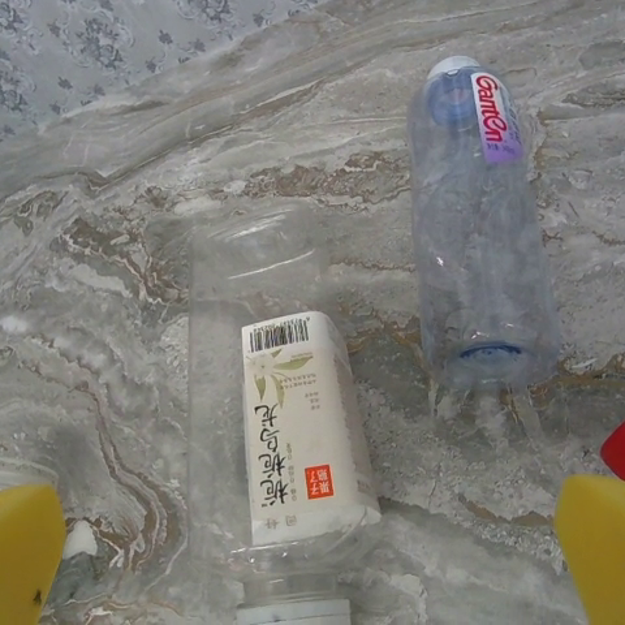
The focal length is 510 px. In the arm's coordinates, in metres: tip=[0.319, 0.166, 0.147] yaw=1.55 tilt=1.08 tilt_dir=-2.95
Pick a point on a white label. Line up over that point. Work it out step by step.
White label: pixel (309, 468)
Where the gripper would land: (435, 582)
Gap right in the image ≈ -0.032 m
Gap up in the image ≈ 0.033 m
Image right, in the arm's axes = (cos(yaw), sin(yaw)) = (cos(1.55), sin(1.55)) = (0.021, 1.000)
Image up, in the arm's axes = (-sin(yaw), cos(yaw)) = (-1.000, 0.021)
Move = gap right × image right + gap up × image up = -0.032 × (0.021, 1.000) + 0.033 × (-1.000, 0.021) = (-0.034, -0.031) m
Target = tip + move = (0.319, 0.166) + (-0.034, -0.031) = (0.285, 0.135) m
Distance to move = √((-0.034)² + (-0.031)²) = 0.046 m
Lined up before the move (within 0.02 m)? 0.046 ≥ 0.02, so no
